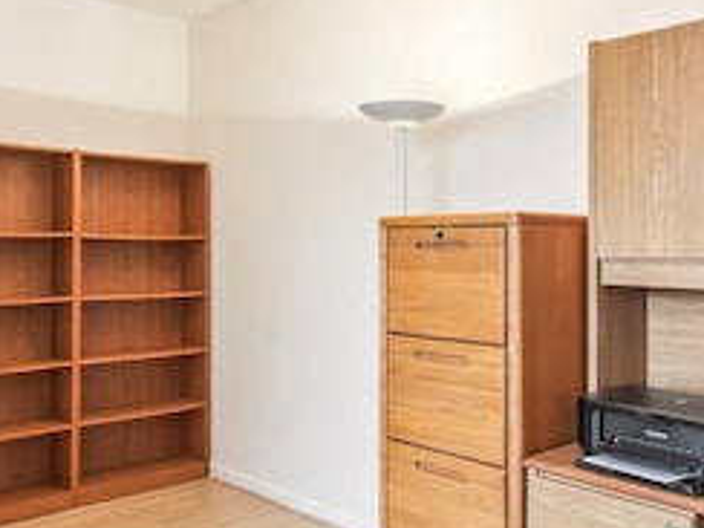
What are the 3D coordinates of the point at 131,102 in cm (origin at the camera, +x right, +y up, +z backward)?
(-127, 94, -460)

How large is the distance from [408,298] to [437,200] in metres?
1.01

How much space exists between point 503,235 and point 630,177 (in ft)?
1.27

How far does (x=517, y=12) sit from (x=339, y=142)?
3.78 feet

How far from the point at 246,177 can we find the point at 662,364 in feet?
8.70

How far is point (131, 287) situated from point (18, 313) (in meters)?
0.61

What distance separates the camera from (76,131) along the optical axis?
4.40 meters

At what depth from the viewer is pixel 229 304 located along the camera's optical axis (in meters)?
4.48

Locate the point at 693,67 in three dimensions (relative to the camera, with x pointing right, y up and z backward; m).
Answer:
(0.89, 0.51, -1.97)

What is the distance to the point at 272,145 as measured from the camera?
4.16 metres

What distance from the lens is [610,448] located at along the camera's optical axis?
2005 millimetres

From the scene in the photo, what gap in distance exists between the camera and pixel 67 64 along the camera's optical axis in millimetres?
4382

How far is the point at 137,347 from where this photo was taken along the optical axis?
4578mm

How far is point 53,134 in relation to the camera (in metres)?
4.32

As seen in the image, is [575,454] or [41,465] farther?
[41,465]

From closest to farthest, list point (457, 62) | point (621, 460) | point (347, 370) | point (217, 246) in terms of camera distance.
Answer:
point (621, 460), point (457, 62), point (347, 370), point (217, 246)

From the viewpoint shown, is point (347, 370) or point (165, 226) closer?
point (347, 370)

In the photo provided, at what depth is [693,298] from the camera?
7.42 ft

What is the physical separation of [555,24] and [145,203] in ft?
8.89

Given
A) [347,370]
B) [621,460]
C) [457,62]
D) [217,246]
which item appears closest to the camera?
[621,460]

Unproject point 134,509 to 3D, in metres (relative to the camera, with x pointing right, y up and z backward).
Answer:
(-1.11, -1.27, -4.02)

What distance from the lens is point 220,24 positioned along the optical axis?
178 inches
